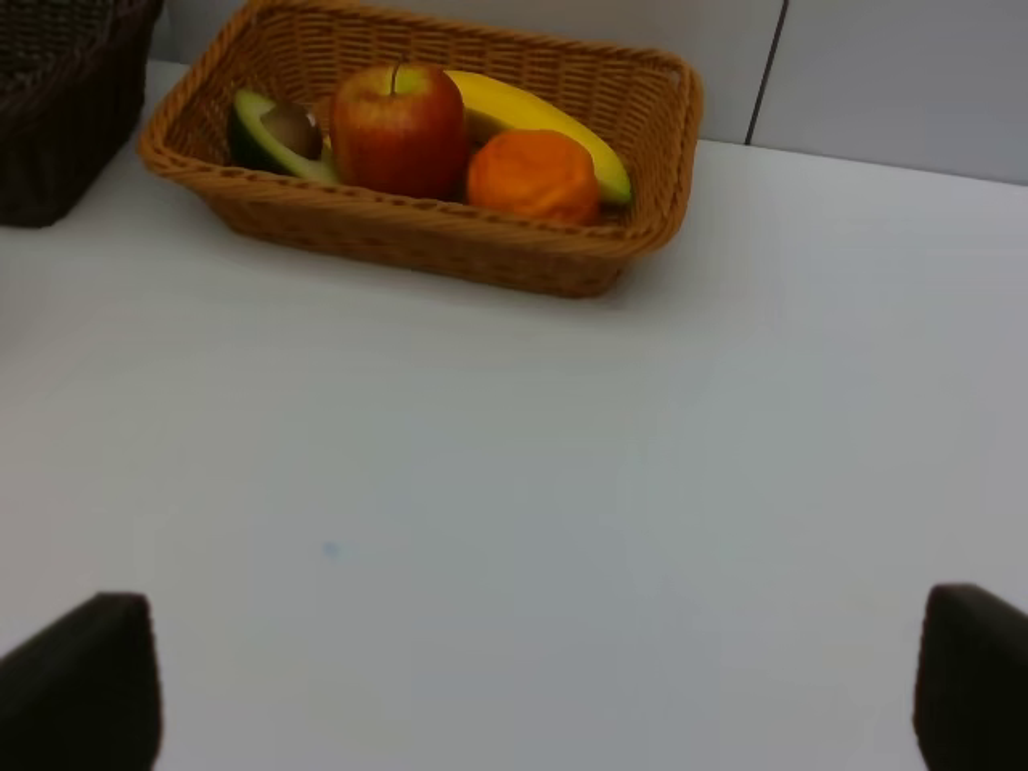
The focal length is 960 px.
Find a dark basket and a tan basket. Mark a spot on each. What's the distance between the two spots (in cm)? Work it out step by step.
Dark basket: pixel (65, 97), depth ≈ 52.3 cm
Tan basket: pixel (420, 241), depth ≈ 53.1 cm
Offset in the image plane ≈ 20.3 cm
Depth offset = 53.1 - 52.3 = 0.8 cm
Distance = √(offset in the image plane² + depth offset²) = √(20.3² + 0.8²) = 20.3 cm
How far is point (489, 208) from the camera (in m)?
0.528
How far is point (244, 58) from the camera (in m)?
0.600
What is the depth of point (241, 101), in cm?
55.5
